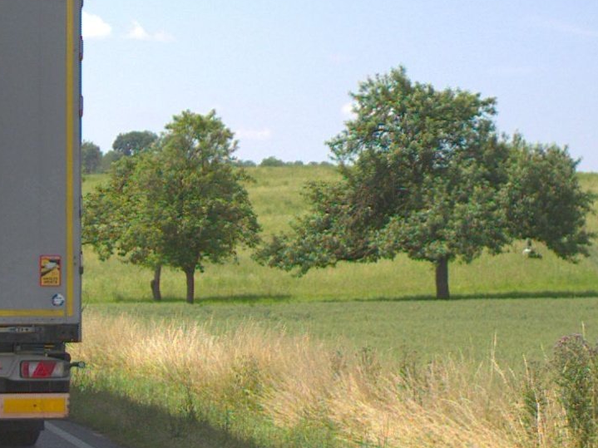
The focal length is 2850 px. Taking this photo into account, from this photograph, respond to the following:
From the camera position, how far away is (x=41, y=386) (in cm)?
2234

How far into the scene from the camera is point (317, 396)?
26.5 metres

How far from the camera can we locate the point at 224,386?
33.8 metres

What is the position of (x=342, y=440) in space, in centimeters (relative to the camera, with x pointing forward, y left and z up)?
(2311, -35, -175)

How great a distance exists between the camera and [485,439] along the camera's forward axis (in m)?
20.5

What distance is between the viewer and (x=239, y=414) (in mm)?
27657

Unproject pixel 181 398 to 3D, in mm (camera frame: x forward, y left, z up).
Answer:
(31741, 1309, -1933)

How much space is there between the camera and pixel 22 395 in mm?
22708

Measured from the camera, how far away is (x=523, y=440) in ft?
64.2

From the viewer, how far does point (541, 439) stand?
1904cm

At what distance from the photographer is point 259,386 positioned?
3166 cm
